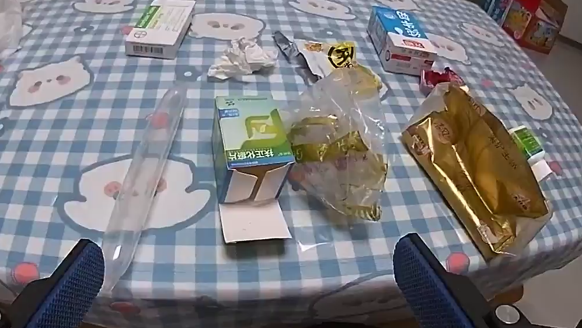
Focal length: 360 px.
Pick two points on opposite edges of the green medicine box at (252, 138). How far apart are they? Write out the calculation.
Physical span ≈ 8.5 cm
Opposite edges: (250, 96), (256, 201)
Span in pixels = √((256 - 250)² + (201 - 96)²) = 105 px
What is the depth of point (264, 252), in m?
0.255
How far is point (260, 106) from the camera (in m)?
0.290
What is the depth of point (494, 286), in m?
0.308
